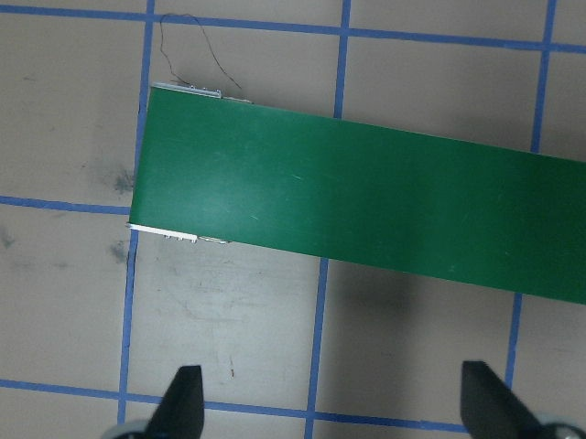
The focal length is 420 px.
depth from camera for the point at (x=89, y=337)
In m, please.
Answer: 0.541 m.
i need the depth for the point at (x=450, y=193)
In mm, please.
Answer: It's about 453 mm away.
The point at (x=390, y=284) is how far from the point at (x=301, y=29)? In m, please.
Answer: The distance is about 0.335 m.
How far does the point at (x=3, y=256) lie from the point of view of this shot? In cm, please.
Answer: It's about 54.1 cm away.
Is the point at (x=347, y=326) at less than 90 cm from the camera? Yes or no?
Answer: Yes.
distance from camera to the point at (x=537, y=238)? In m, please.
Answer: 0.455 m, roughly.
